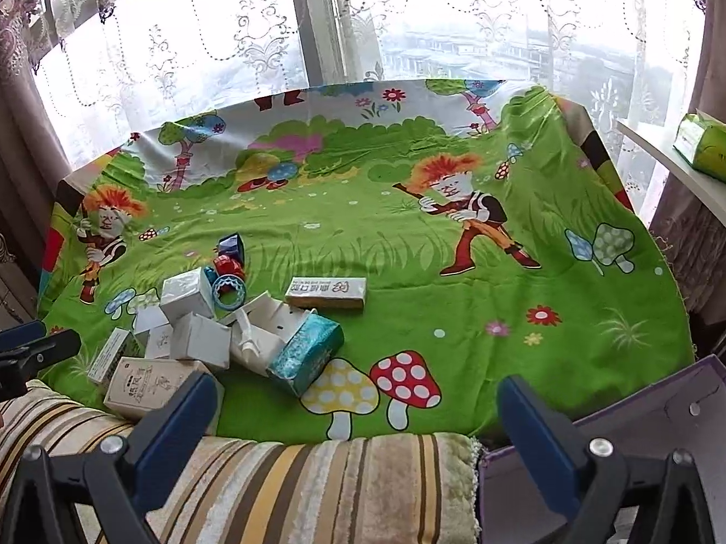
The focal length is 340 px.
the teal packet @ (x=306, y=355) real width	37mm
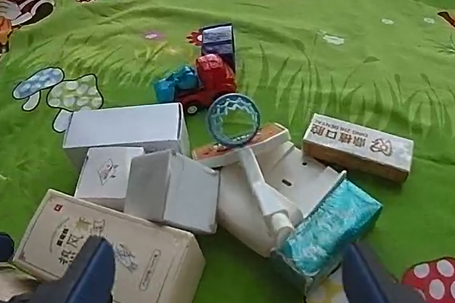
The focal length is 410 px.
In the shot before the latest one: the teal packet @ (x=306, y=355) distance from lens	270mm
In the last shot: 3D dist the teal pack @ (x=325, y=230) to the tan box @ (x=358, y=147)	76mm
